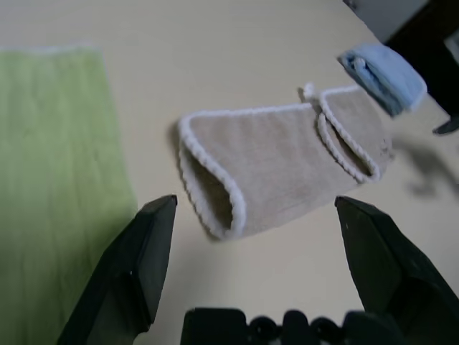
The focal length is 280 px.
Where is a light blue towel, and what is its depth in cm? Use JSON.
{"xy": [376, 67], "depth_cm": 46.5}
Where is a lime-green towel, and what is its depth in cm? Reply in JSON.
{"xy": [67, 200], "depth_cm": 16.2}
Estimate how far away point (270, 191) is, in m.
0.250
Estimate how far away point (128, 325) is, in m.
0.080
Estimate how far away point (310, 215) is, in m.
0.265
